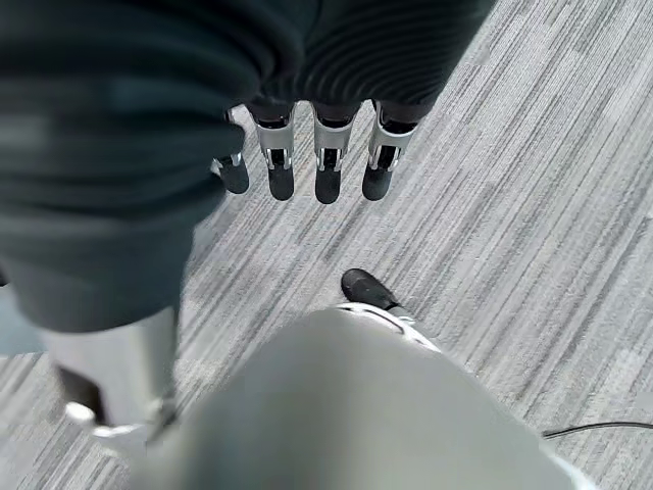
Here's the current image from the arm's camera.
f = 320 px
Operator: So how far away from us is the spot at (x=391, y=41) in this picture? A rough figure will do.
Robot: 0.07 metres
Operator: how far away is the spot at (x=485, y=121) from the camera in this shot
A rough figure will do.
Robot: 0.61 metres
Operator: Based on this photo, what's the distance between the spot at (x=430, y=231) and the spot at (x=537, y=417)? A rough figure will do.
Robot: 0.36 metres
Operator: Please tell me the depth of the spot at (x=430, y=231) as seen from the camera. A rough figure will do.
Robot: 0.59 metres
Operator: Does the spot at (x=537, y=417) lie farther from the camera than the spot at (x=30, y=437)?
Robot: No
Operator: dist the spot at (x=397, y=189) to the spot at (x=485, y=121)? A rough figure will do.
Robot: 0.21 metres
